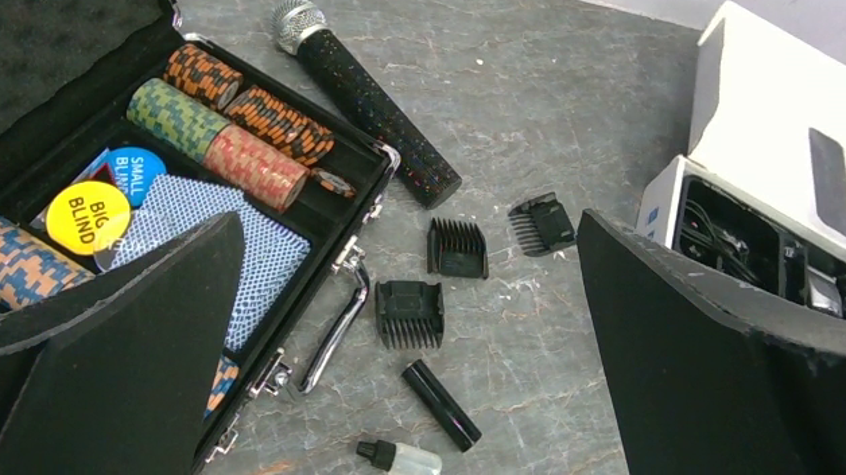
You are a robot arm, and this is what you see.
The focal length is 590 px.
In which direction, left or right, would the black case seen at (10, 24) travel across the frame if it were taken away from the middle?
left
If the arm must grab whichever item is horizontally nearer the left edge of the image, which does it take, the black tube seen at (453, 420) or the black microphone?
the black microphone
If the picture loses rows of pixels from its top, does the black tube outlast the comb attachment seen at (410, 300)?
yes
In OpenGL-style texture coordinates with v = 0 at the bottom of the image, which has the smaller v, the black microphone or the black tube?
the black tube
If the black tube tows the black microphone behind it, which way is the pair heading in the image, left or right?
right
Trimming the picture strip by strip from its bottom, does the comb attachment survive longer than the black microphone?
no
